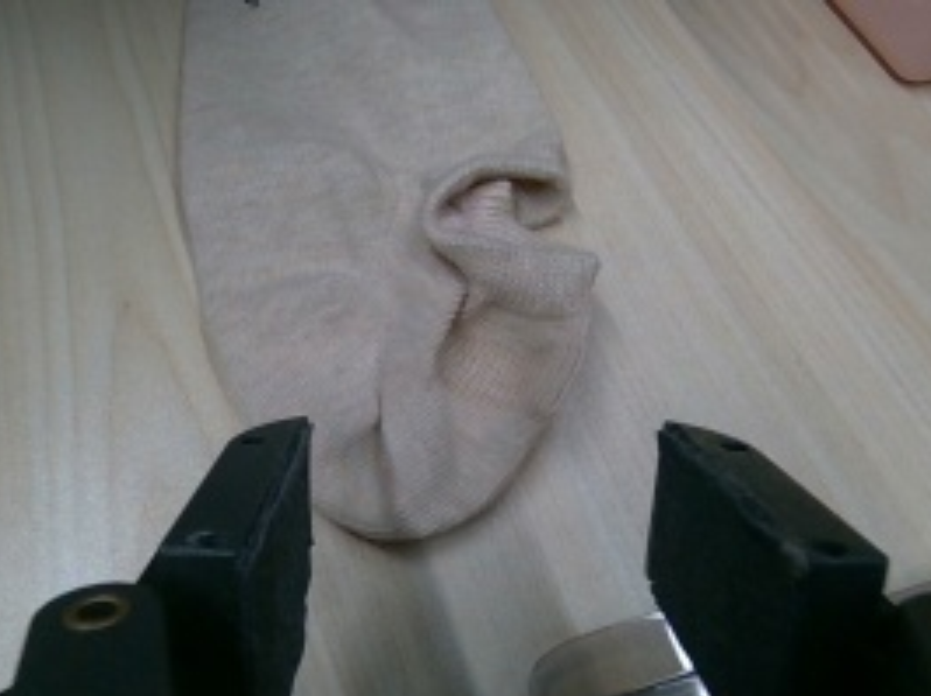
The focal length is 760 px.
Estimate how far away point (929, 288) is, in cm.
16.0
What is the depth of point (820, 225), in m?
0.168
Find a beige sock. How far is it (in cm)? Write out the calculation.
Pixel: (397, 309)
Edges: (197, 269), (596, 269)
Size in the image = 596 - 197 = 399 px
Physical size ≈ 8.3 cm
Distance = focal length · physical size / size in the image = 760 · 8.3 / 399 = 15.8 cm
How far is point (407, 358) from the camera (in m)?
0.150
